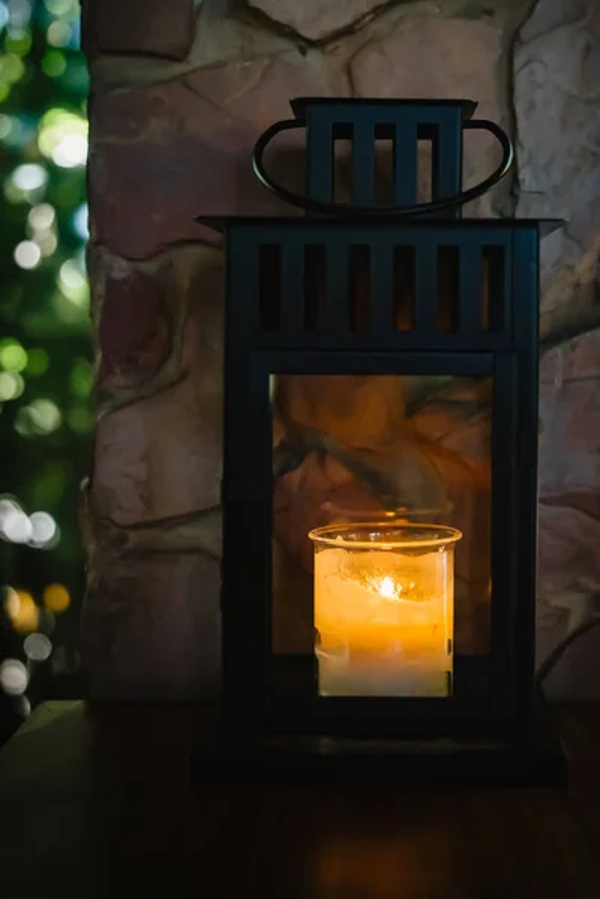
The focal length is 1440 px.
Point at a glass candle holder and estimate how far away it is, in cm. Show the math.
Pixel: (384, 609)
Edges: (384, 522), (384, 695)
Apparent size = 695 - 522 = 173 px
Physical size ≈ 7.3 cm
Distance from the camera = focal length × physical size / apparent size = 1440 × 7.3 / 173 = 60.8 cm
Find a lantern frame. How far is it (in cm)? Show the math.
Pixel: (336, 345)
Edges: (372, 105), (396, 770)
Apparent size = √((396 - 372)² + (770 - 105)²) = 665 px
Physical size ≈ 27.1 cm
Distance from the camera = focal length × physical size / apparent size = 1440 × 27.1 / 665 = 58.7 cm
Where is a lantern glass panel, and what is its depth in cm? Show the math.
Pixel: (381, 529)
Edges: (378, 376), (384, 694)
Apparent size = √((384 - 378)² + (694 - 376)²) = 318 px
Physical size ≈ 14.9 cm
Distance from the camera = focal length × physical size / apparent size = 1440 × 14.9 / 318 = 67.5 cm
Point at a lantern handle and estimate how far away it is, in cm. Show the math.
Pixel: (384, 209)
Edges: (258, 179), (510, 167)
Apparent size = √((510 - 258)² + (179 - 167)²) = 252 px
Physical size ≈ 10.5 cm
Distance from the camera = focal length × physical size / apparent size = 1440 × 10.5 / 252 = 60.0 cm
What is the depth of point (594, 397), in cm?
70.5
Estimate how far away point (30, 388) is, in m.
0.757
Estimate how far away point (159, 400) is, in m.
0.712
